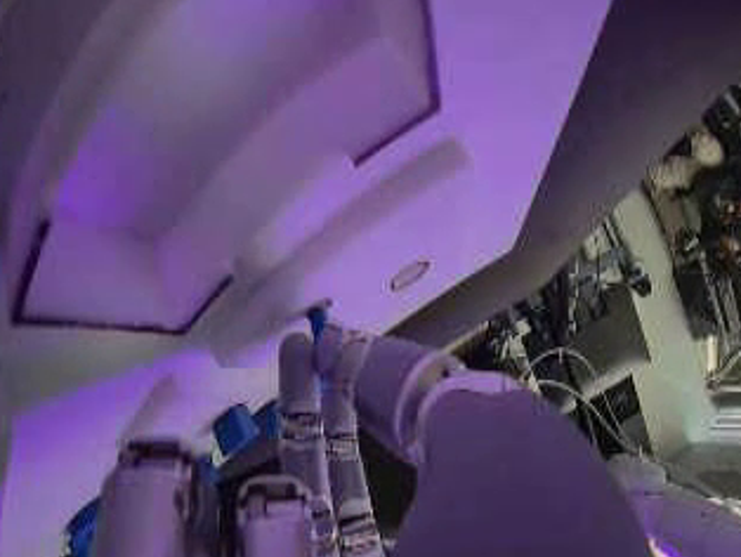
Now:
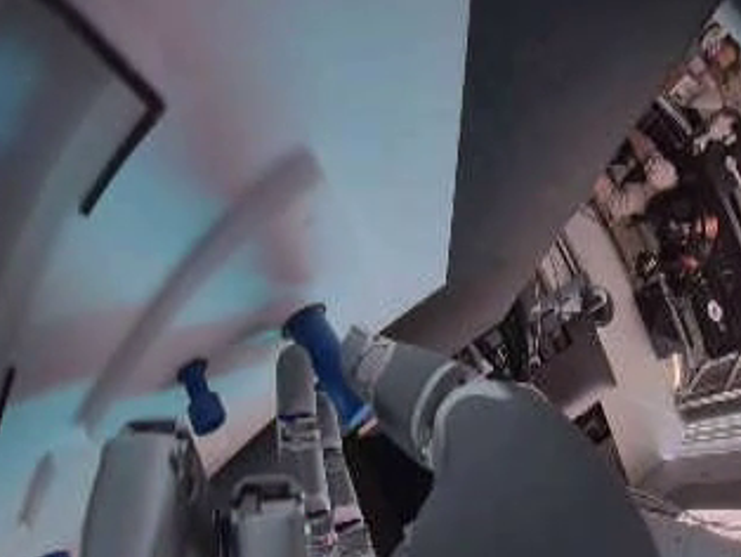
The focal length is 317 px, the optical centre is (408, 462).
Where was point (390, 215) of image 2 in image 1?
[490, 194]
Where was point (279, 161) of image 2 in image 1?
[433, 144]
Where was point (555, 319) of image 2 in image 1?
[593, 288]
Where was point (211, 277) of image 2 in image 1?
[360, 231]
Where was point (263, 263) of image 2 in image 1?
[397, 224]
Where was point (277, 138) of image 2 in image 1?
[438, 126]
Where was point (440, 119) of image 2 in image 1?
[547, 122]
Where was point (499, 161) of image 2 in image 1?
[578, 154]
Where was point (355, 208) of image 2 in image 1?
[469, 186]
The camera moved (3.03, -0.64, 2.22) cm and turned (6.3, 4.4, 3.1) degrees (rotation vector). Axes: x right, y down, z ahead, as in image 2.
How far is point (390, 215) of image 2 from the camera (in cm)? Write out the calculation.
Match in image 1: (490, 194)
Lens distortion: too large to triangulate
Estimated depth ≈ 11.4 cm
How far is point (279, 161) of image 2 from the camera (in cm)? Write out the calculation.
Match in image 1: (433, 144)
Lens distortion: too large to triangulate
Estimated depth ≈ 6.3 cm
